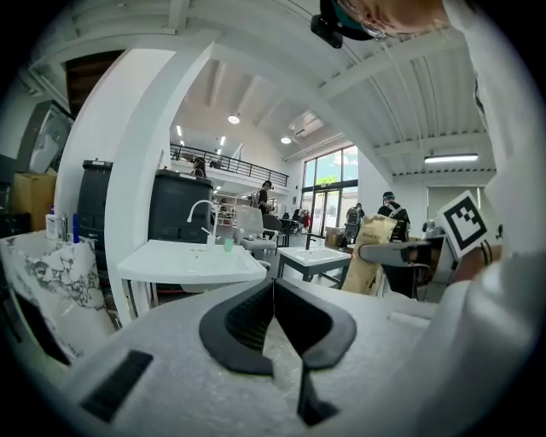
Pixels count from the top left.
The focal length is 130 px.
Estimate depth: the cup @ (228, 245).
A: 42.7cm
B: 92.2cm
B: 92.2cm

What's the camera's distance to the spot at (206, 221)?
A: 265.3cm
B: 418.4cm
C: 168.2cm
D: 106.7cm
D: 106.7cm

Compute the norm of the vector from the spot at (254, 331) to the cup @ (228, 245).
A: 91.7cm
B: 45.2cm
A: 91.7cm

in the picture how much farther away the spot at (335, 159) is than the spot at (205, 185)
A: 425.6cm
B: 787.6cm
A: 425.6cm

